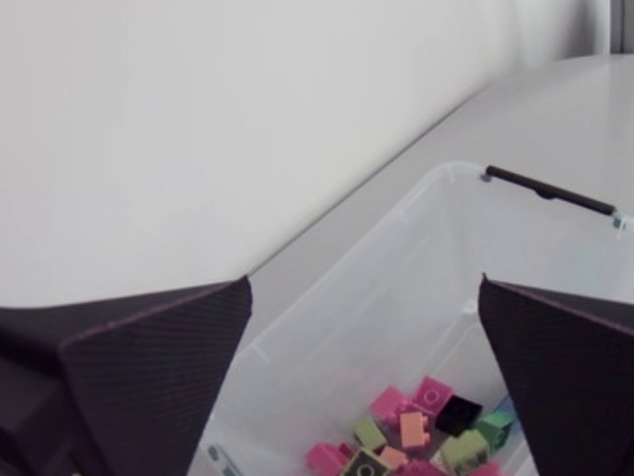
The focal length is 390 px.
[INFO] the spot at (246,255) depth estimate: 0.55 m
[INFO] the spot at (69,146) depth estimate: 0.35 m
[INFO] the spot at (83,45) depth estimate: 0.31 m
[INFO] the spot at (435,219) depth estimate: 0.31 m
